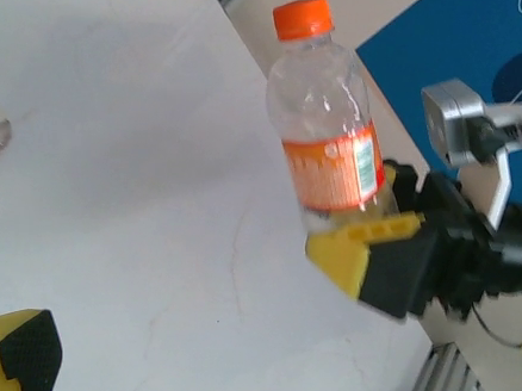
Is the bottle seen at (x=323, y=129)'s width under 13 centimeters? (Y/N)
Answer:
Y
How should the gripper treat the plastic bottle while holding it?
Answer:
Hold it firmly but gently, so the thin plastic doesn't get crushed.
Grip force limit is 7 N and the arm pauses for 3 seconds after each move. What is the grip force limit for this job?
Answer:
The grip force limit is 7 N.
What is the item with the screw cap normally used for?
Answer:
Holding a drink
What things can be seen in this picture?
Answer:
There is a clear plastic bottle with an orange cap and label, a white surface, a black and yellow gripper with other robot parts, and a blue area in the background.
